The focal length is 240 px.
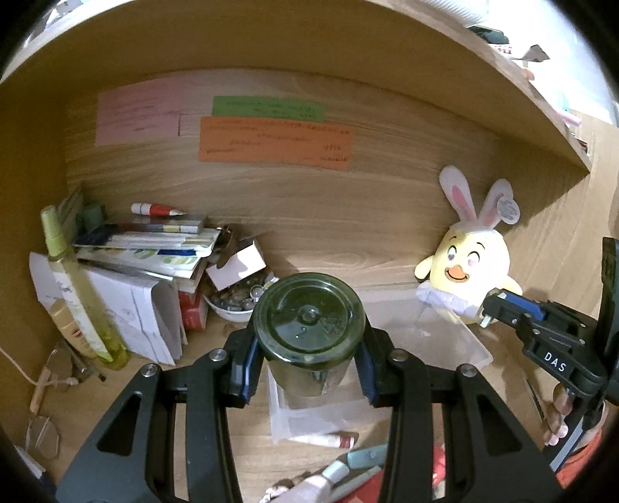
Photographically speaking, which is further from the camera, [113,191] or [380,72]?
[113,191]

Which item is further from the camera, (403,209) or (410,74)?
(403,209)

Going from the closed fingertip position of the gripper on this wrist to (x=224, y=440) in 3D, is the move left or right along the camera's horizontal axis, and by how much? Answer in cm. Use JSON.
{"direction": "left", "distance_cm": 2.1}

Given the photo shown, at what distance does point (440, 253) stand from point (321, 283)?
1.202 ft

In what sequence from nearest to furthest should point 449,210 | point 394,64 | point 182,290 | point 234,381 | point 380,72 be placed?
point 234,381 → point 394,64 → point 380,72 → point 182,290 → point 449,210

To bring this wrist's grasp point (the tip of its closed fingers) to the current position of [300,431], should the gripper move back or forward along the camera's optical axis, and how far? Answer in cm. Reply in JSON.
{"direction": "forward", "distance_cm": 3.3}

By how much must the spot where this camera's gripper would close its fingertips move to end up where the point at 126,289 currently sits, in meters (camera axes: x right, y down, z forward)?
(-0.176, 0.003, 0.047)

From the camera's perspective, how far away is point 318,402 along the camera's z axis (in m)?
0.239

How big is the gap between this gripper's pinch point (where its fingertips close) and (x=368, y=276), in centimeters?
32.6

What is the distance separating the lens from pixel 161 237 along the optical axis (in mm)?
239

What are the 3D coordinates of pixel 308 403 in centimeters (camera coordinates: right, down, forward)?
(-0.1, 17.9, 23.6)

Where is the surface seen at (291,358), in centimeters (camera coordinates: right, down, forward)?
(-0.6, 3.9, 7.9)

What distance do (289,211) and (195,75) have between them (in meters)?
0.239

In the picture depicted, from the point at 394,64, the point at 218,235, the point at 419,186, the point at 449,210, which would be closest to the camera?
the point at 394,64

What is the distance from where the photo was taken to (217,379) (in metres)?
0.065

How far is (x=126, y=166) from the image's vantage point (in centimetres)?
25.3

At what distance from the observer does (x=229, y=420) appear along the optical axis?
7.99 inches

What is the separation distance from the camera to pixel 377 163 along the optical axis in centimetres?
33.0

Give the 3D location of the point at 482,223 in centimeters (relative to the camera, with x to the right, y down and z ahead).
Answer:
(30.4, -4.6, 33.5)

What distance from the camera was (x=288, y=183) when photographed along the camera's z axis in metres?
0.323

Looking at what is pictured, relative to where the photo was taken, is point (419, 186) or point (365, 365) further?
point (419, 186)

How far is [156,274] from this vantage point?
0.200 meters

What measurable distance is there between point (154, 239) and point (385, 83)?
33.3cm

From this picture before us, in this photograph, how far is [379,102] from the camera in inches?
10.97

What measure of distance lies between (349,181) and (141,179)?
0.309 metres

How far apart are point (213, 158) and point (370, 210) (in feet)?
0.813

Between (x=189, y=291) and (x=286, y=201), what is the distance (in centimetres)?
18.2
